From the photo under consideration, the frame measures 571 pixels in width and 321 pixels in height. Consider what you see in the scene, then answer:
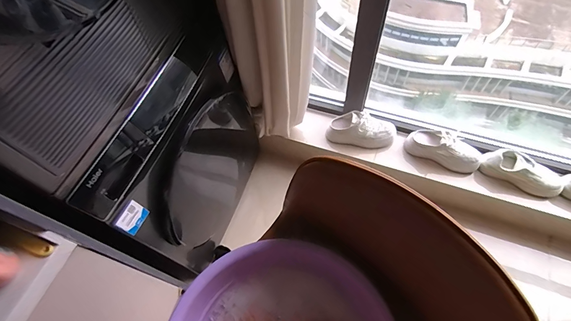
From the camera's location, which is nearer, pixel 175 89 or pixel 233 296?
pixel 233 296

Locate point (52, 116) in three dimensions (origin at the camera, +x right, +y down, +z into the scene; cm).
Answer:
(-37.1, -7.0, 53.6)

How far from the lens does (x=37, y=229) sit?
571mm

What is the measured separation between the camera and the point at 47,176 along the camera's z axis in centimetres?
56.0

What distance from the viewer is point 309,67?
3.316 feet

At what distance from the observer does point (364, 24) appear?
40.18 inches

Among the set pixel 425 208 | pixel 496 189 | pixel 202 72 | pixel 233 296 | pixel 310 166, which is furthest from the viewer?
pixel 496 189

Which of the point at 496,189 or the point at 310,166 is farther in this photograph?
the point at 496,189

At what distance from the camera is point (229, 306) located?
0.542 metres

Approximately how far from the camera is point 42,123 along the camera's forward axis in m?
0.524

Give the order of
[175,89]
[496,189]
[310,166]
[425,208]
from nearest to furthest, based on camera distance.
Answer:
[425,208], [310,166], [175,89], [496,189]

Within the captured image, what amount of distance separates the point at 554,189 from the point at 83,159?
4.720ft

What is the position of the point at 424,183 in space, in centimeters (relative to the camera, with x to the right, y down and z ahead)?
(57.8, 9.7, 140.5)

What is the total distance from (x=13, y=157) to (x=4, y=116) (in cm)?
6.9

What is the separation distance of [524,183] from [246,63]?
1.063 m

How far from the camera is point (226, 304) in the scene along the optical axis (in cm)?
54.2

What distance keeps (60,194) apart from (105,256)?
192 millimetres

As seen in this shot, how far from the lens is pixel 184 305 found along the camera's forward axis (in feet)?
1.605

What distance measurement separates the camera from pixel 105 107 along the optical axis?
2.065 ft

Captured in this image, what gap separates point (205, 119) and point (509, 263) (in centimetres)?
136.4

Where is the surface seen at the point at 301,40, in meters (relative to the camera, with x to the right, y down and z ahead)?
(0.040, -0.305, 0.859)

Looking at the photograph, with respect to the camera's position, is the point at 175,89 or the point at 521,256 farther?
the point at 521,256

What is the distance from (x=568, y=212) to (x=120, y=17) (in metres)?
1.587
